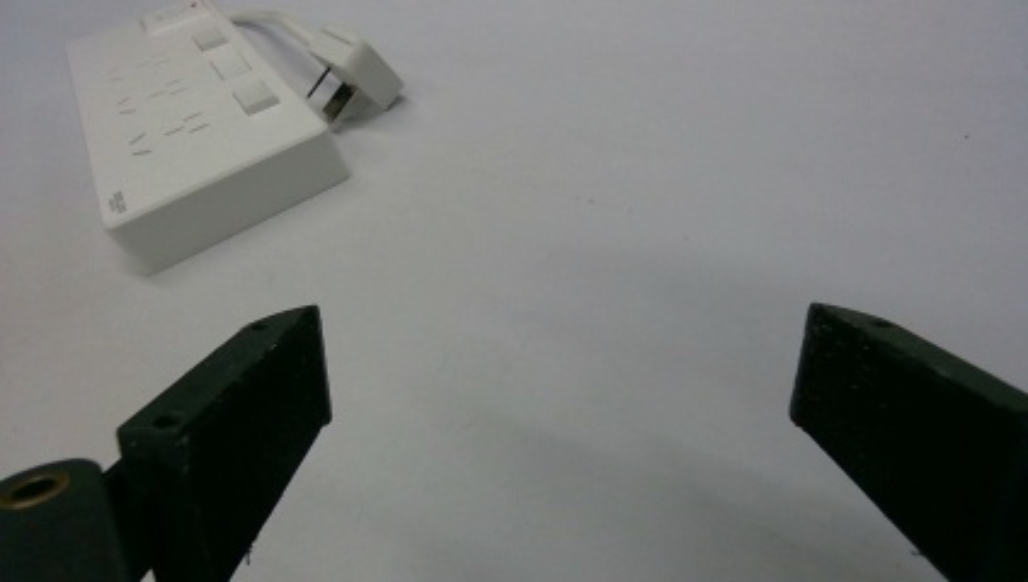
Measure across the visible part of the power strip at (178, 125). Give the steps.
Real span ≈ 8.2 cm
Edge pixels: (92, 167), (278, 77)
Span in the image = sqrt((278 - 92)^2 + (167 - 77)^2) = 207 px
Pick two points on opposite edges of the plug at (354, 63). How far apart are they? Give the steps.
Real span ≈ 3.3 cm
Edge pixels: (347, 32), (364, 105)
Span in the image = sqrt((364 - 347)^2 + (105 - 32)^2) = 75 px
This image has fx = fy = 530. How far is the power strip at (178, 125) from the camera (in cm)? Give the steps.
Distance = focal length * real span / span in the image = 530 * 8.2 / 207 = 21.0 cm
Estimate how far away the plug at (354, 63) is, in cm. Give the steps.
Distance = focal length * real span / span in the image = 530 * 3.3 / 75 = 23.3 cm
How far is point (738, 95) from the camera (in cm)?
22.6
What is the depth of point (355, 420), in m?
0.146
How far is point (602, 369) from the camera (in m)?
0.146
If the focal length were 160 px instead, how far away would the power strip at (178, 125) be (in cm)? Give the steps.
Distance = focal length * real span / span in the image = 160 * 8.2 / 207 = 6.3 cm
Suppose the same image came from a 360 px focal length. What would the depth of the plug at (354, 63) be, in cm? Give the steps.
Distance = focal length * real span / span in the image = 360 * 3.3 / 75 = 15.8 cm
